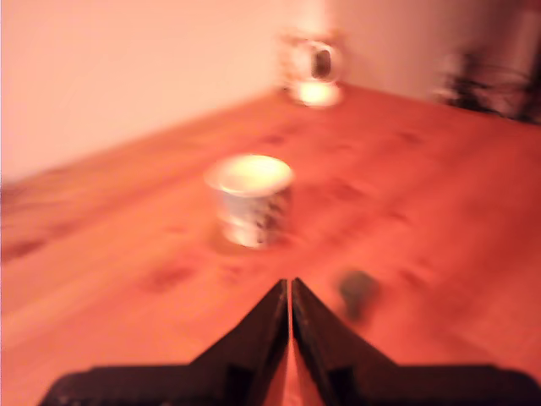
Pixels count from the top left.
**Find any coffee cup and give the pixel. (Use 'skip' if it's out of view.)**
(248, 199)

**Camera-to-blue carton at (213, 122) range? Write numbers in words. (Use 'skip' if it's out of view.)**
skip

